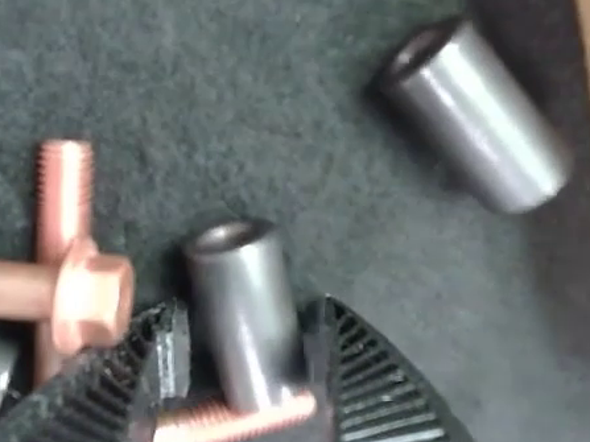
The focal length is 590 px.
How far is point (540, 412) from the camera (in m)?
0.146
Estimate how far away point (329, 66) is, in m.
0.114
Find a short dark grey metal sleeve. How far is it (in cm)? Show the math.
Position in the image: (248, 330)
Opposite edges: (226, 222), (265, 408)
Apparent size = sqrt((265 - 226)^2 + (408 - 222)^2) = 190 px
Actual size: about 3.7 cm
Distance from the camera = focal length * actual size / apparent size = 590 * 3.7 / 190 = 11.5 cm
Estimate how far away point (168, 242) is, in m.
0.121
